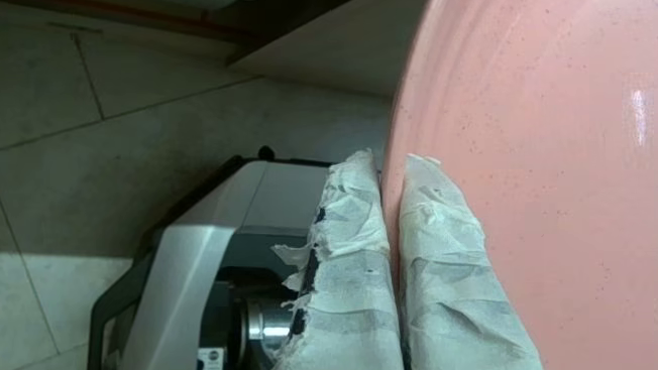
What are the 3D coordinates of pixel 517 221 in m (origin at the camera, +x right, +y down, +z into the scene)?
(0.045, 0.009, 0.155)

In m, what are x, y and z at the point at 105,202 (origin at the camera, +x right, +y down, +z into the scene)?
(-0.350, 0.028, 1.030)

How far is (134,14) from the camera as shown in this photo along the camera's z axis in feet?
3.07

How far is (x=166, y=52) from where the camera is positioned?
104.5cm

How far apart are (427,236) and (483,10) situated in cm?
5.9

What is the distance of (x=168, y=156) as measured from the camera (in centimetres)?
106.3

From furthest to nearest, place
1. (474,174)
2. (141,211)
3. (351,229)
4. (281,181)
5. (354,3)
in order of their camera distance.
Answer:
(141,211), (281,181), (354,3), (474,174), (351,229)

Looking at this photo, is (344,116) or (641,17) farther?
(344,116)

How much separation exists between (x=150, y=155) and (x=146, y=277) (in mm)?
270

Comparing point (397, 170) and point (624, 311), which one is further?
point (624, 311)

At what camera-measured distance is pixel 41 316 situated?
1.00 metres

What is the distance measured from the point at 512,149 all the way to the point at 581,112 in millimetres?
22

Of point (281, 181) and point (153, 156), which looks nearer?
point (281, 181)

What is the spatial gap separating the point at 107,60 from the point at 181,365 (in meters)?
0.49

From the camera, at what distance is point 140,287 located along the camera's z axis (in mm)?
843

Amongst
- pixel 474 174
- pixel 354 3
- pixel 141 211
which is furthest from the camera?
pixel 141 211

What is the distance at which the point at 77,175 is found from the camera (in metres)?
1.01

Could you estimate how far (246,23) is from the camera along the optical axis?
965 millimetres

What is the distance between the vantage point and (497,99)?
0.490 feet

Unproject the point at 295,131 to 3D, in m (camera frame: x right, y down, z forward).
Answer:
(-0.057, -0.091, 1.141)

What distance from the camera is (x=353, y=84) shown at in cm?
106.1

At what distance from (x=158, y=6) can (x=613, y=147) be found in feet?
2.83

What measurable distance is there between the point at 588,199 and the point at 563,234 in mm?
11
